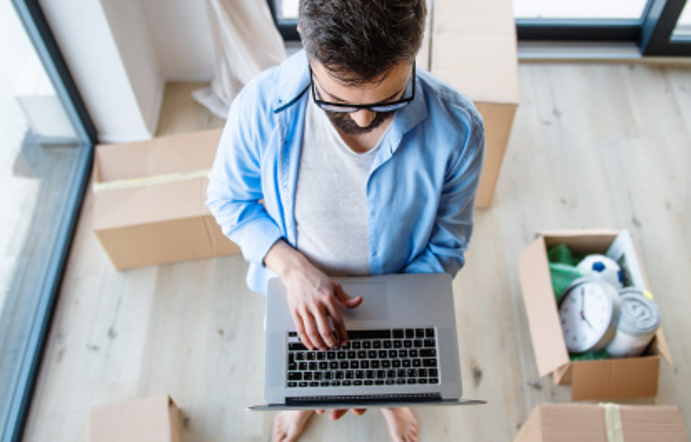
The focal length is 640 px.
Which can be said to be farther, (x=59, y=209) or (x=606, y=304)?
(x=59, y=209)

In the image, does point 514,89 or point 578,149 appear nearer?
point 514,89

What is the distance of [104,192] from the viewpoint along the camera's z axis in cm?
196

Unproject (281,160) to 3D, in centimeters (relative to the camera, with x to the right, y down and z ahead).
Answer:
(-11, -11, 115)

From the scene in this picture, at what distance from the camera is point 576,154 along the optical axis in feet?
7.59

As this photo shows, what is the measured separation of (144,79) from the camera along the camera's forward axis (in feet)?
7.42

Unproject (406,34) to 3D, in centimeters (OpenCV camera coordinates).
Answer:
(8, -24, 84)

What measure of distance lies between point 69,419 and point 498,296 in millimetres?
1311

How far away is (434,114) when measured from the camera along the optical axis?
1097 millimetres

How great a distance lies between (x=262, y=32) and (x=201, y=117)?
448 millimetres

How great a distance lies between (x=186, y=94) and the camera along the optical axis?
8.15 feet

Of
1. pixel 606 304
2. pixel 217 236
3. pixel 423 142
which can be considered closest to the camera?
pixel 423 142

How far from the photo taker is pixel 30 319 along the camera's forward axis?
1.96 metres

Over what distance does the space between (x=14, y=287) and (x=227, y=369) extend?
688 millimetres

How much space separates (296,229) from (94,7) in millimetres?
1082

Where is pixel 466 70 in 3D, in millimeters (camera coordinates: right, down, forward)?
(360, -446, 1905)

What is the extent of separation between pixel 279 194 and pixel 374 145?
0.71ft

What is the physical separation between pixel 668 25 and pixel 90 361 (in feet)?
7.62

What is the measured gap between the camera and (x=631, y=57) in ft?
8.27

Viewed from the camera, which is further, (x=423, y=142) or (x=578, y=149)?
(x=578, y=149)

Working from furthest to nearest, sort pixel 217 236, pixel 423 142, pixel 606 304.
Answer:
1. pixel 217 236
2. pixel 606 304
3. pixel 423 142

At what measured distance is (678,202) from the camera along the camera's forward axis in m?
2.20

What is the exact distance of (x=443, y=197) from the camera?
1.24m
